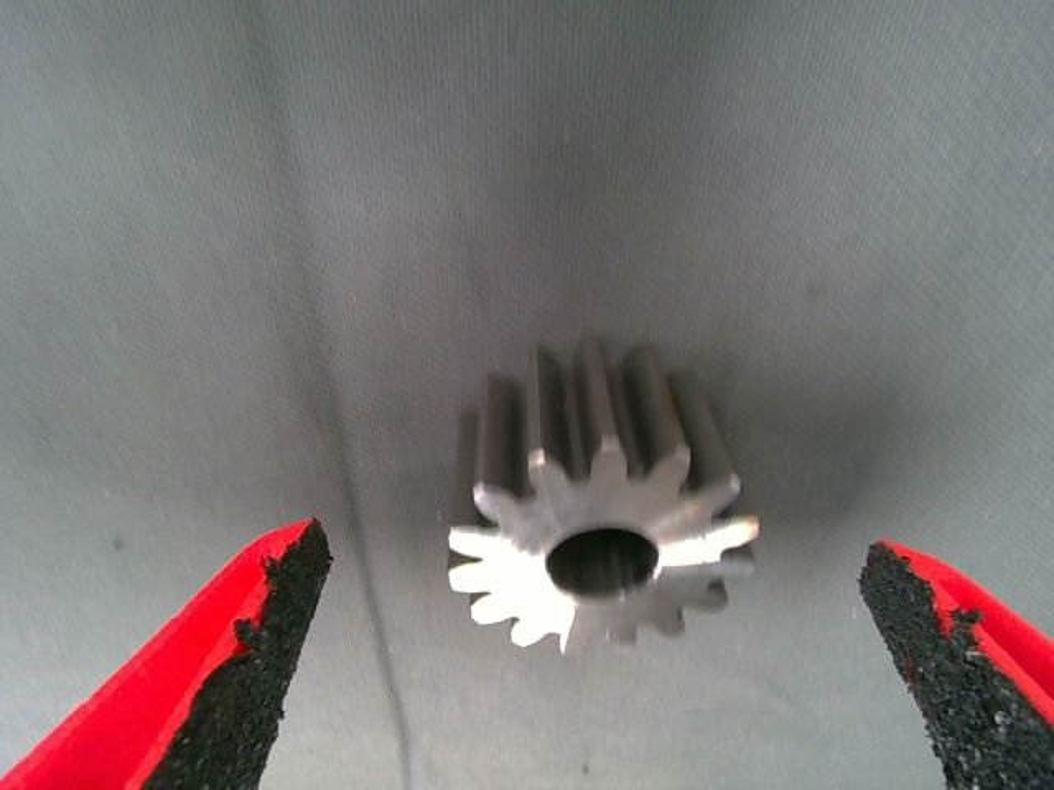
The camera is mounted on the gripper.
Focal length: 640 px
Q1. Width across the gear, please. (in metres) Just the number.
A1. 0.036

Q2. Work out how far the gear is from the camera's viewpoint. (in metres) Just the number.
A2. 0.076

